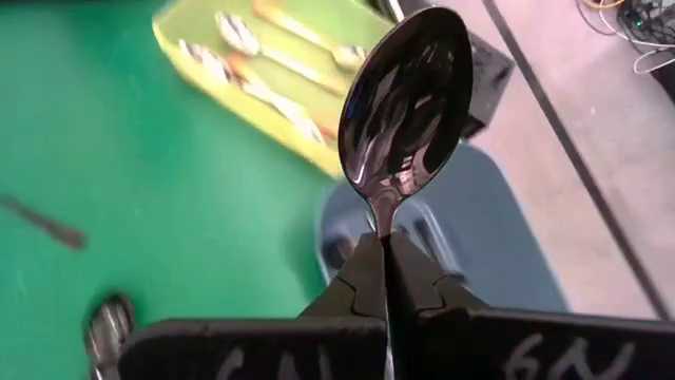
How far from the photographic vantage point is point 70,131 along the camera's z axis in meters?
0.347

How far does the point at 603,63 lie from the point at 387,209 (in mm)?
2406

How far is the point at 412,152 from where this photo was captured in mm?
115

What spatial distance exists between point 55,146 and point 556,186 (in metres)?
1.723

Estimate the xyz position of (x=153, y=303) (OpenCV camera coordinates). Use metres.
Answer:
(-0.179, 0.105, 0.324)

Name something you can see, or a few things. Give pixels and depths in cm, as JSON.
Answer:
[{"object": "dark plain-metal spoon", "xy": [406, 106], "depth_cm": 10.8}]

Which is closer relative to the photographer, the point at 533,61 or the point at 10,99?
the point at 10,99

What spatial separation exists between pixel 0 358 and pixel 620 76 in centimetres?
256.8

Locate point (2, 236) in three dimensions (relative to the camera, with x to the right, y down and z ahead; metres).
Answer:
(-0.307, 0.040, 0.309)

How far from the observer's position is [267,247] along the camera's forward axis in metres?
0.366

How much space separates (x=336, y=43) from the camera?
45.8 cm

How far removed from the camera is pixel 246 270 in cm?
35.4

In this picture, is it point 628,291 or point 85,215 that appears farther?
point 628,291

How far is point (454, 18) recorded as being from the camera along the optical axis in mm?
103

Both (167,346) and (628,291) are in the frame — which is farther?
(628,291)

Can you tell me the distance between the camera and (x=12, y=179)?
12.71 inches

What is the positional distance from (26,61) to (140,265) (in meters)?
0.248

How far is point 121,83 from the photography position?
37.5 centimetres
